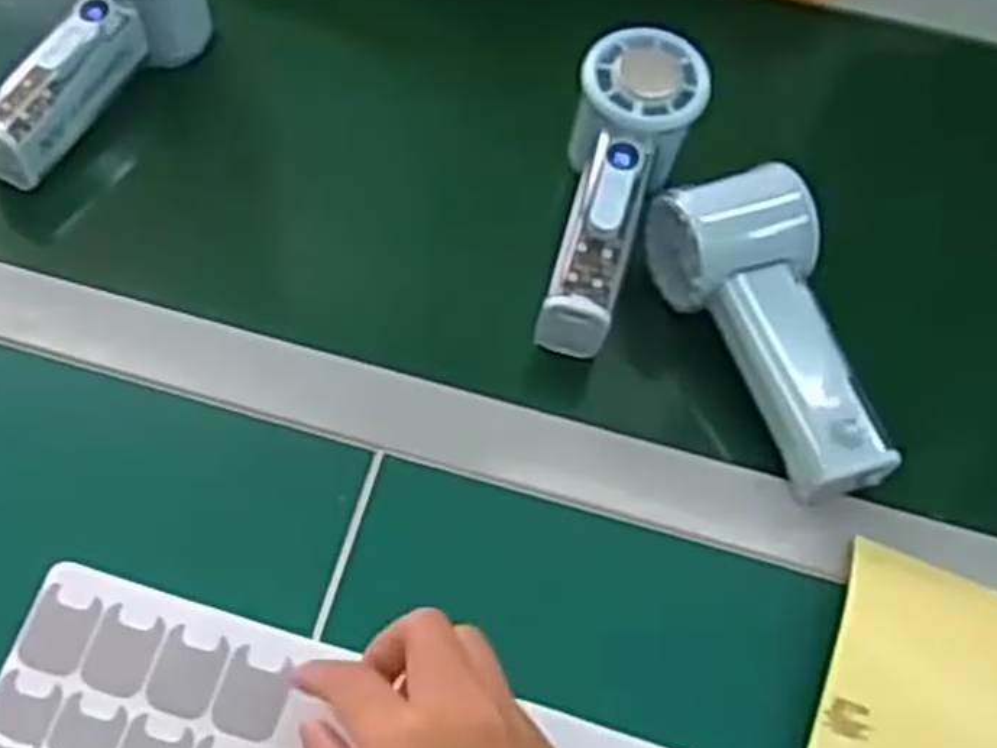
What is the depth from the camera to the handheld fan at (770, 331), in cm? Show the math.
Edge pixels: (712, 180), (819, 500)
Actual span across the line of sight: about 14.6 cm
Span in the image = sqrt((819 - 712)^2 + (500 - 180)^2) = 337 px
Focal length: about 1100 px
Distance = focal length * actual span / span in the image = 1100 * 14.6 / 337 = 47.7 cm
